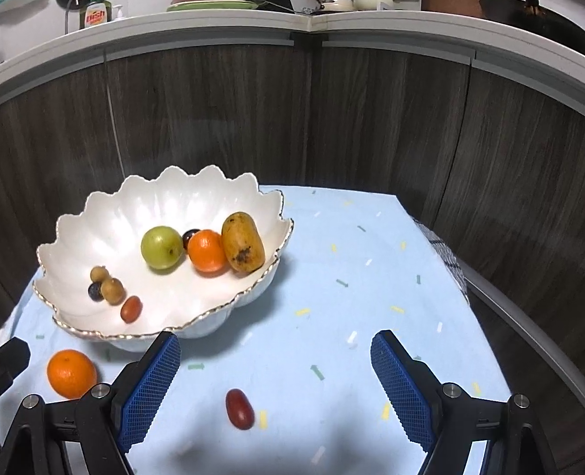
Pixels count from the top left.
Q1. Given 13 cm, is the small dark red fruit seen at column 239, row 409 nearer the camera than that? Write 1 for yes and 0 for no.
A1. 0

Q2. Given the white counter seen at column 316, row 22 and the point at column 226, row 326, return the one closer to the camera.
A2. The point at column 226, row 326 is nearer.

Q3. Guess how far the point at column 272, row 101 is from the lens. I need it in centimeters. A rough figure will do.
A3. Looks like 57 cm.

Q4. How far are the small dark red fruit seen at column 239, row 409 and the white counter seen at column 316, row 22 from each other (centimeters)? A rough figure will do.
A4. Approximately 67 cm.

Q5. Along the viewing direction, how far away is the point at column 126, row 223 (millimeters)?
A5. 328 mm.

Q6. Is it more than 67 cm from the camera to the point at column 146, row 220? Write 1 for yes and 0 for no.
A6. 0

